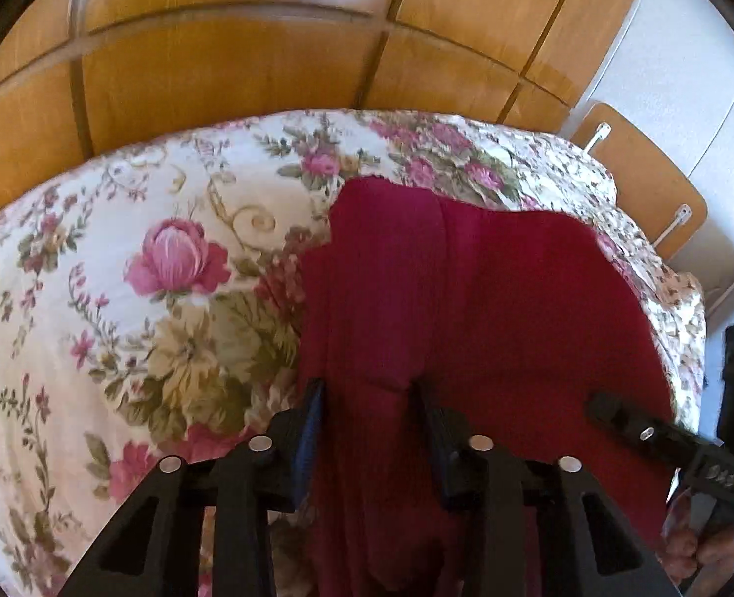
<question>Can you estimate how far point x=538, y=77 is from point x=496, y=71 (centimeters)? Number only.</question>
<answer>17.1</answer>
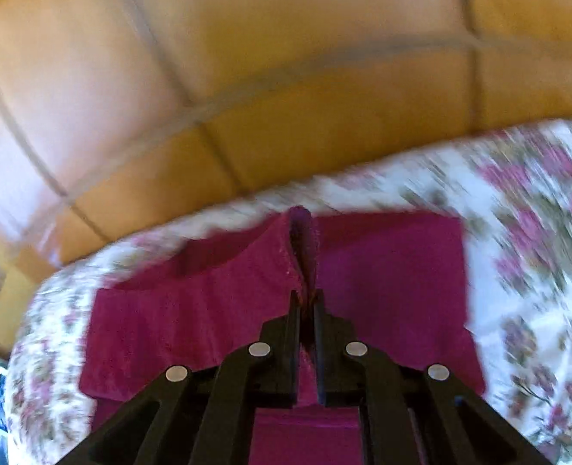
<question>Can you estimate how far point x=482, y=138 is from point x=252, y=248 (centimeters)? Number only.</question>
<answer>33.6</answer>
